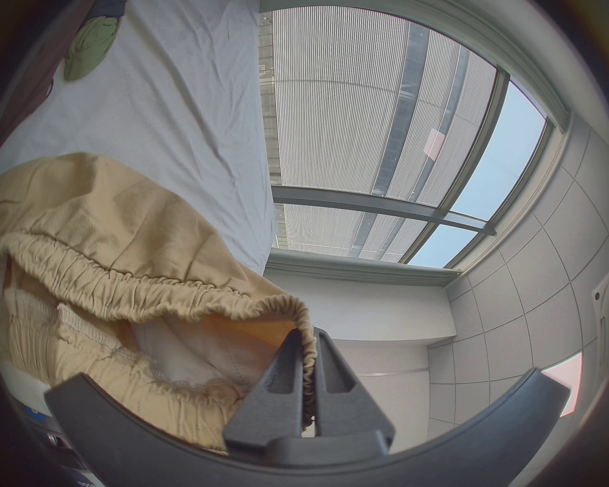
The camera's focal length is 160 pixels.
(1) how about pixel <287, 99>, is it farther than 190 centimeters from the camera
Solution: no
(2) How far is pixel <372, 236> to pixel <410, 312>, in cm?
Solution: 126.9 centimeters
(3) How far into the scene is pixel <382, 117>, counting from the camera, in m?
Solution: 0.886 meters
